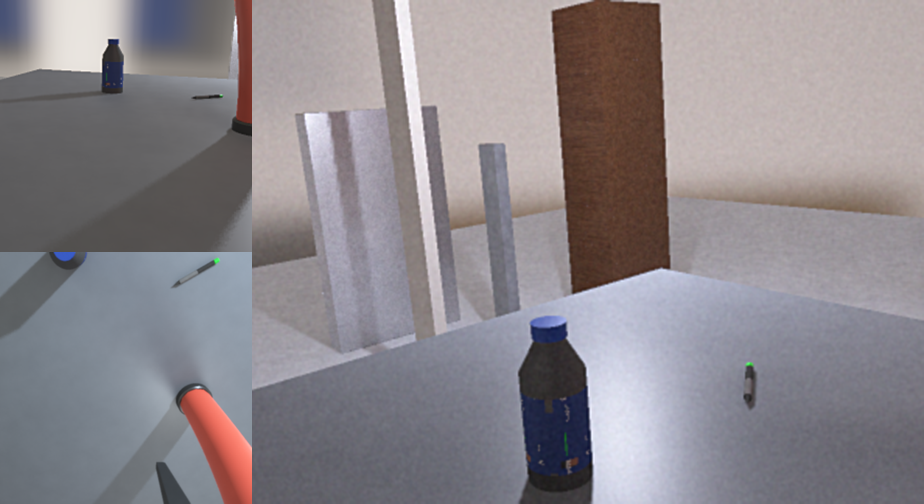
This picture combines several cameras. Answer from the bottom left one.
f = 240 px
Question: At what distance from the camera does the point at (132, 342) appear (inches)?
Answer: 21.5 in.

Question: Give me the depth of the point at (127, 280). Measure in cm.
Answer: 48.5 cm.

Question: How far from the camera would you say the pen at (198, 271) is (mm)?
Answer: 486 mm.

